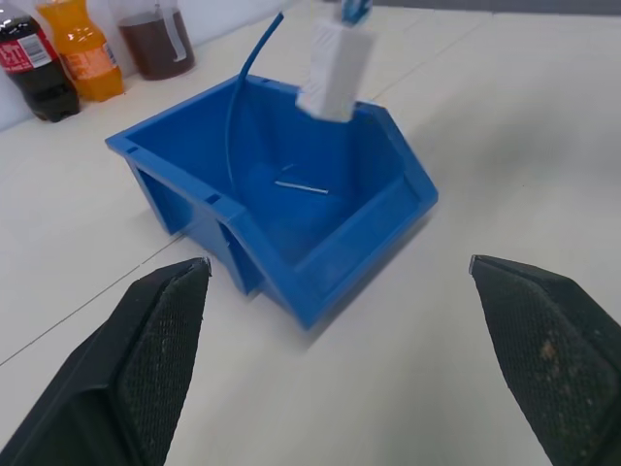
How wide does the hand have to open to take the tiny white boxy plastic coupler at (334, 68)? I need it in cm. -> Approx. 2.5 cm
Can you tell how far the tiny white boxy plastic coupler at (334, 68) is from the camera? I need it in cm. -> Approx. 17.0 cm
